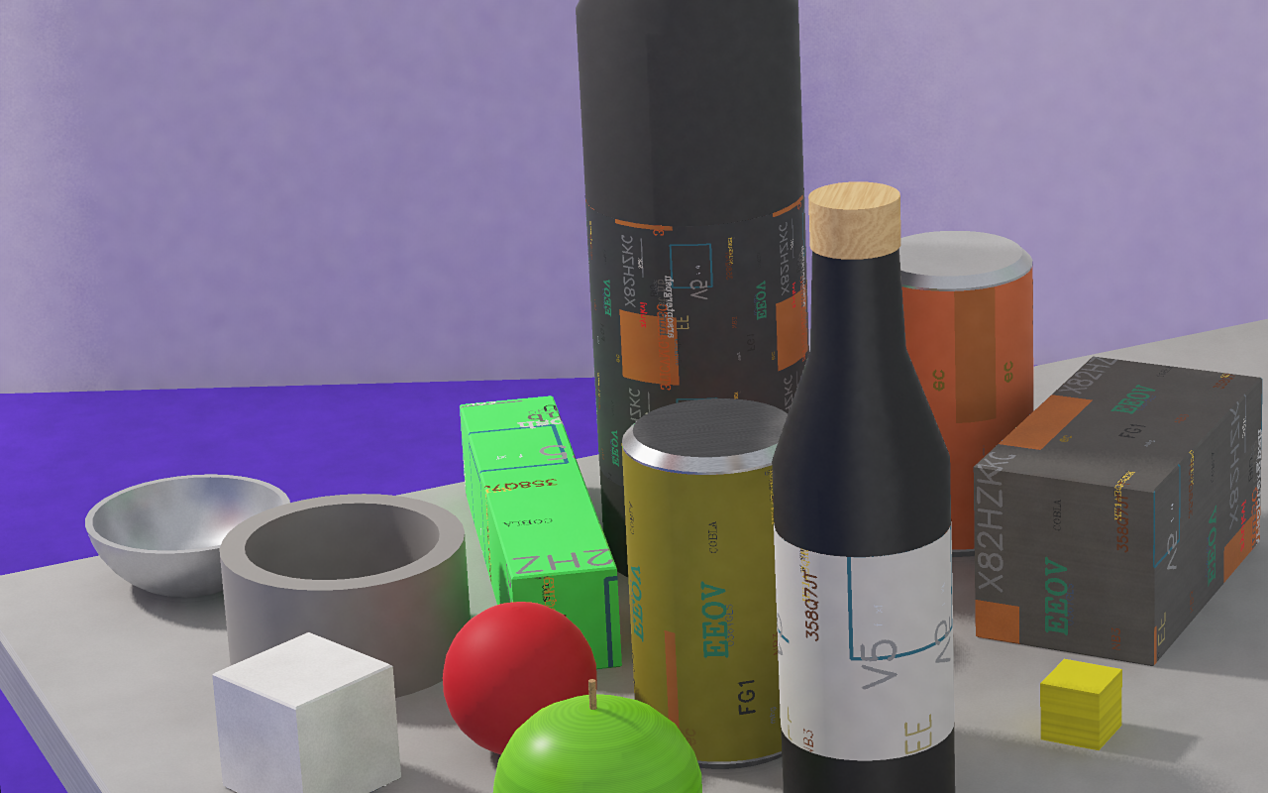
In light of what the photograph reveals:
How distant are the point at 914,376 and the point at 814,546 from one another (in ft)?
0.216

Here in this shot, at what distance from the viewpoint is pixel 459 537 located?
1.387 meters

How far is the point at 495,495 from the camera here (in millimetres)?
1441

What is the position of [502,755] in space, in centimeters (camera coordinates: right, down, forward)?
(-4.4, 12.1, 120.6)

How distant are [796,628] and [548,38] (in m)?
3.034

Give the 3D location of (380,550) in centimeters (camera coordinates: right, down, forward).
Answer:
(-10.1, 6.2, 143.1)

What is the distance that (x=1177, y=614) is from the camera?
54.28 inches

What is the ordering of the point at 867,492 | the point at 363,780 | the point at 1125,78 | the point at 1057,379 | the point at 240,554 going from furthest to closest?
the point at 1125,78 > the point at 1057,379 > the point at 240,554 > the point at 363,780 > the point at 867,492

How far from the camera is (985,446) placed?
4.750 feet

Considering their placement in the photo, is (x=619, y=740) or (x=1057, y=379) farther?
(x=1057, y=379)

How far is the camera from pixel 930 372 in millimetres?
1437

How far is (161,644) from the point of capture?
142.2 centimetres

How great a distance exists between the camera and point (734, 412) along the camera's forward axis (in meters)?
1.294

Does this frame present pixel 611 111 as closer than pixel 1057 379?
Yes

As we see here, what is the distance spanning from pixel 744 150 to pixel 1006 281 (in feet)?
0.407

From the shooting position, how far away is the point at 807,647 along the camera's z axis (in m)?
1.204

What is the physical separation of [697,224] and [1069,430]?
166 millimetres
